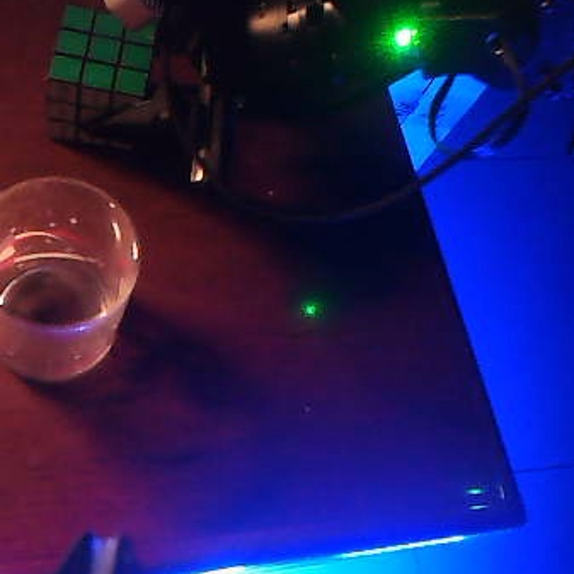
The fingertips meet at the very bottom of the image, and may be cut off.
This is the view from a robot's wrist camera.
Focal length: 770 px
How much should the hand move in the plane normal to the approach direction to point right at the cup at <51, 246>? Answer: Left 64 millimeters, down 132 millimeters
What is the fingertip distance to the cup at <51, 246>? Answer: About 341 millimeters
